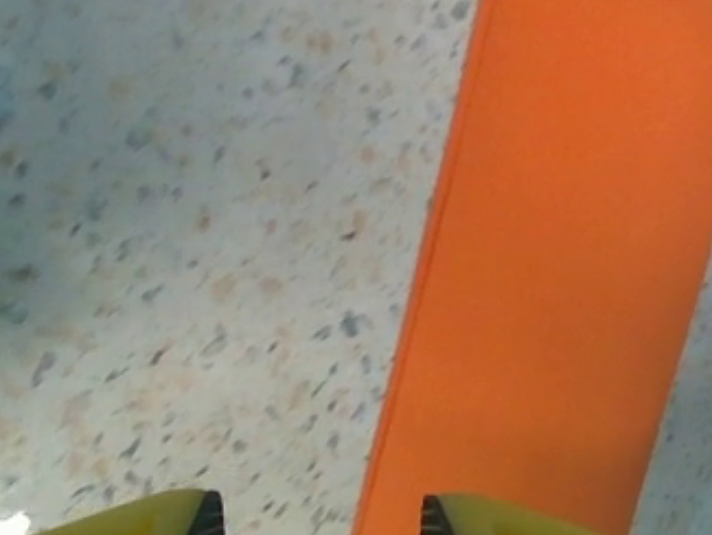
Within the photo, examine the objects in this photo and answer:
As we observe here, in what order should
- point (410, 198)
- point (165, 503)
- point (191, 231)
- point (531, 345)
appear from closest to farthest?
point (165, 503) → point (191, 231) → point (410, 198) → point (531, 345)

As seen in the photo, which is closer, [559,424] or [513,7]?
[513,7]

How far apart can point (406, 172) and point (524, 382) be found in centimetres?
6.3

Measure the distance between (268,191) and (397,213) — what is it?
0.094 ft

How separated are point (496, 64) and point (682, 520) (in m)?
0.164

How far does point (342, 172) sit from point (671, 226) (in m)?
0.106

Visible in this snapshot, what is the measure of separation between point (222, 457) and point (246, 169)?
0.154 feet

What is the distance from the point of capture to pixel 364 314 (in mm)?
152

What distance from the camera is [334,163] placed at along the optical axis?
139 mm

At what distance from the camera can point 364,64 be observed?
5.42 inches

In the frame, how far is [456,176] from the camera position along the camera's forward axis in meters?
0.158

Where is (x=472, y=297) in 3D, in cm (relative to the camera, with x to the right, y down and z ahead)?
(2.3, 0.6, 17.0)

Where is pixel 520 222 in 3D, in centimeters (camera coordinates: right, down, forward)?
(3.3, -0.9, 17.3)

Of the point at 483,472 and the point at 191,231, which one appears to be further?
the point at 483,472

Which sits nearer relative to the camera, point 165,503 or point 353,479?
point 165,503

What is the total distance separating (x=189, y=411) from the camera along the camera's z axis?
5.23 inches

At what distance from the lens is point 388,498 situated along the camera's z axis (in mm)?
169

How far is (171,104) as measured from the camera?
0.385ft

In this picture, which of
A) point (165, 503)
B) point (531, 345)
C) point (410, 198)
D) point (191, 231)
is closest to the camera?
point (165, 503)

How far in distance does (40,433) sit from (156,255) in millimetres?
29

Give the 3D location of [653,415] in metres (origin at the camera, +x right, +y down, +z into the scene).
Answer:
(0.077, 0.038, 0.229)

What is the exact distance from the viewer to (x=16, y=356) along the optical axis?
0.368ft

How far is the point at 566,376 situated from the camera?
0.651 feet
